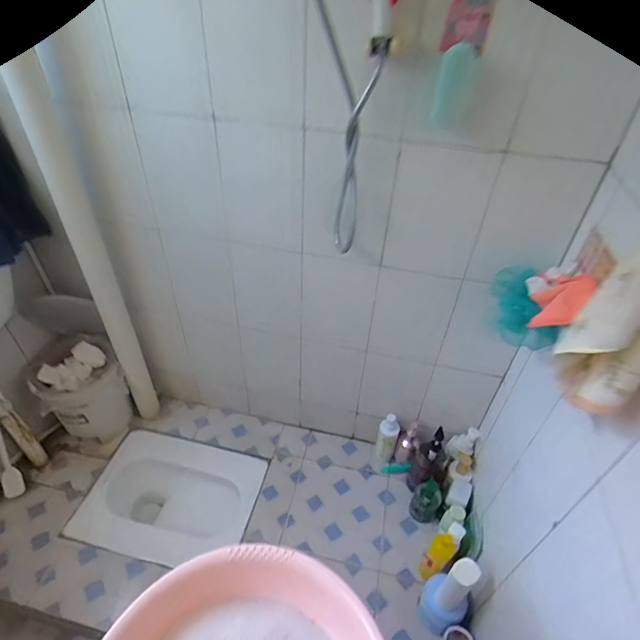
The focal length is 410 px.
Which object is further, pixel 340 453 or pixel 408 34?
pixel 340 453

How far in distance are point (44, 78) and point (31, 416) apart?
930mm

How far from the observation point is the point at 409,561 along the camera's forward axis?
1.134 m

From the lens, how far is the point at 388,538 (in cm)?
117.9

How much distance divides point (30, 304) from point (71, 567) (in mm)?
739

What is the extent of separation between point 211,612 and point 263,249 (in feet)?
2.505

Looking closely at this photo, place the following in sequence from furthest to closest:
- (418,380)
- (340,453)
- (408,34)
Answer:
(340,453)
(418,380)
(408,34)

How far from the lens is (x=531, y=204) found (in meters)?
1.145

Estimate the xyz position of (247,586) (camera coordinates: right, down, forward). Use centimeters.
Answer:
(-9.9, 36.6, 56.6)

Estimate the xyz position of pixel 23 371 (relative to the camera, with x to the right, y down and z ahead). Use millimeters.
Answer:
(-876, 153, 1214)

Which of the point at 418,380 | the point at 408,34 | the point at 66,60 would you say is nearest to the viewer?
the point at 408,34

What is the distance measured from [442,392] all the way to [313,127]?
2.641 ft

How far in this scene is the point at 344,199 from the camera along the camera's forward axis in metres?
0.878

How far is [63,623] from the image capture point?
103.2 centimetres

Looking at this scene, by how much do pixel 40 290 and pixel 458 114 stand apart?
4.014 feet

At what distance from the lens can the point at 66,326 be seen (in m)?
1.309

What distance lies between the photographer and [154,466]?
133.4cm

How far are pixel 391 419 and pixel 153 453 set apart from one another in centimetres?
78.4

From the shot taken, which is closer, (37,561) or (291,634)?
(291,634)

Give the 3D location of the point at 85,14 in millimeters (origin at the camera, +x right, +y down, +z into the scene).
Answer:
(-451, -588, 790)

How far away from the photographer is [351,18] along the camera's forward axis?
65.4cm

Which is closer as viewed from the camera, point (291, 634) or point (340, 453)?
point (291, 634)

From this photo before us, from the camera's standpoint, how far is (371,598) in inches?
41.89
